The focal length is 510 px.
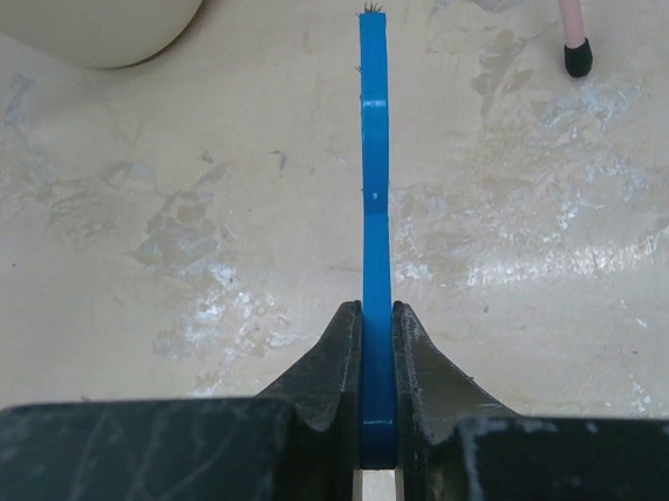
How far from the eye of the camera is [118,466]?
33 millimetres

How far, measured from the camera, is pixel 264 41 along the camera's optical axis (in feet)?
1.522

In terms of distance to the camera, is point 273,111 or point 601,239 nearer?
point 601,239

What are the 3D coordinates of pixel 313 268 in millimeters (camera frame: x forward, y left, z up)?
(418, 16, -15)

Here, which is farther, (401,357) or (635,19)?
(635,19)

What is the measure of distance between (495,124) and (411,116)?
0.067 m

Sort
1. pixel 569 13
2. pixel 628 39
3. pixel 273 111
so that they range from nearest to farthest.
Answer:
pixel 569 13, pixel 628 39, pixel 273 111

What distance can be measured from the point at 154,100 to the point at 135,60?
4.0 cm

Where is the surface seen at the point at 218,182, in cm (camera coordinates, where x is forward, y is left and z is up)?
(45.6, 10.0, 6.0)

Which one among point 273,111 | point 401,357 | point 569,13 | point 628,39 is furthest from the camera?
point 273,111

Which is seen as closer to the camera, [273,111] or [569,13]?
[569,13]

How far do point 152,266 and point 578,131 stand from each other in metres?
0.371

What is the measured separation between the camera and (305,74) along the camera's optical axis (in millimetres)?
446

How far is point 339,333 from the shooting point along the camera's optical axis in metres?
0.118

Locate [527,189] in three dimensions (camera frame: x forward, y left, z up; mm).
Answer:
(376, -148, 47)

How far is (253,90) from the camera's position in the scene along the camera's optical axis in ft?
1.508

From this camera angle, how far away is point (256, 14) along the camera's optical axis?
0.471m

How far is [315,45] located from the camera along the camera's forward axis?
44.8 centimetres

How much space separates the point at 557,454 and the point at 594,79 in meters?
0.414

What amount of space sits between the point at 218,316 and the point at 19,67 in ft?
1.129

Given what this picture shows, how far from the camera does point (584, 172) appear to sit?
36.5 cm

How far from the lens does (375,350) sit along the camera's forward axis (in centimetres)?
10.5

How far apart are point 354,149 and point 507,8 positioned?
0.169 metres
